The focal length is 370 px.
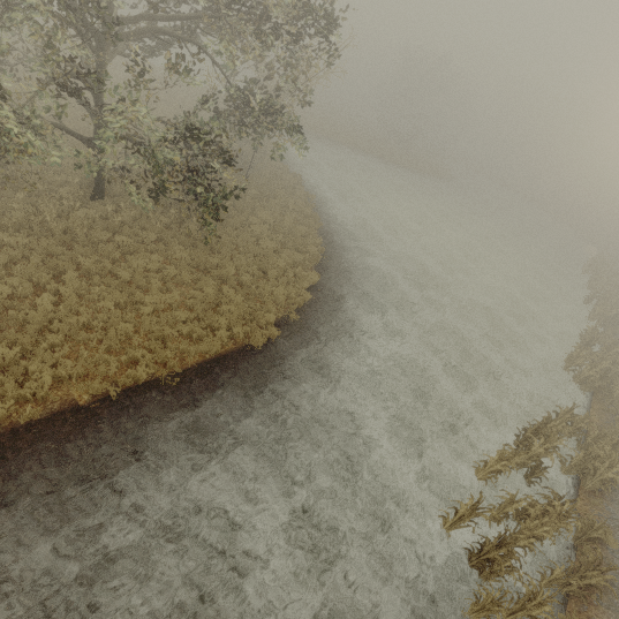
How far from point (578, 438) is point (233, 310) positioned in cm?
1419

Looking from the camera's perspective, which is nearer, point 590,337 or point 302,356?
point 302,356

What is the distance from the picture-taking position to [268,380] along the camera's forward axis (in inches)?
463

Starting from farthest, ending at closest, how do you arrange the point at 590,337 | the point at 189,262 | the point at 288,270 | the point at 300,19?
the point at 590,337, the point at 288,270, the point at 189,262, the point at 300,19

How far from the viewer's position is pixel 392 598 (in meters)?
8.62

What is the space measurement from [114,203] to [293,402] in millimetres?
11695

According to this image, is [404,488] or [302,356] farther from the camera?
[302,356]

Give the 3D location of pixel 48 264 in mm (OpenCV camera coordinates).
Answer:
(-8159, -1416, 11029)

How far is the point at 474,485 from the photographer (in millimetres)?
12156

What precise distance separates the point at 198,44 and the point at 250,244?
765 centimetres

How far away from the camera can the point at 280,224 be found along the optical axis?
65.0 feet

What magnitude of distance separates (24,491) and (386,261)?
781 inches

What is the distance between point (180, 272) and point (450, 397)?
11605 mm

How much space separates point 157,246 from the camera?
560 inches

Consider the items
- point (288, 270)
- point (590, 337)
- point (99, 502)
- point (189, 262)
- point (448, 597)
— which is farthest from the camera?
point (590, 337)

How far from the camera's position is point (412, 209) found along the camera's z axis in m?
34.5

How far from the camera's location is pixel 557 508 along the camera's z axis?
35.0ft

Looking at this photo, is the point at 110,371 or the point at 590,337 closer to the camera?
the point at 110,371

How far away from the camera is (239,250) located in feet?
54.8
